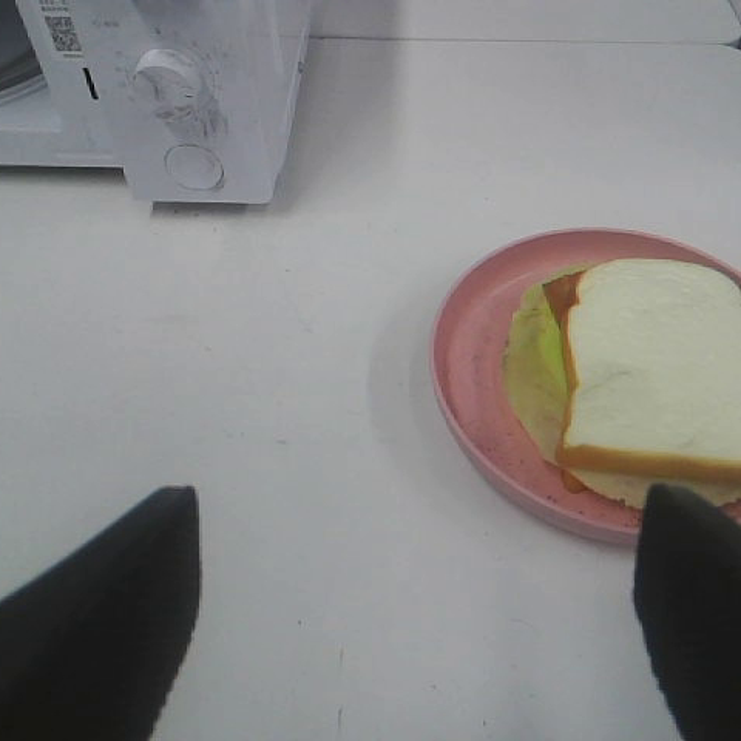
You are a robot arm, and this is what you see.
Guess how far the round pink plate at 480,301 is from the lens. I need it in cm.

It's 46.7 cm away.

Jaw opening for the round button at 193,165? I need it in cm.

Somewhere near 3.5 cm.

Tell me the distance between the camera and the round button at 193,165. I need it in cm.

I'd estimate 49.7 cm.

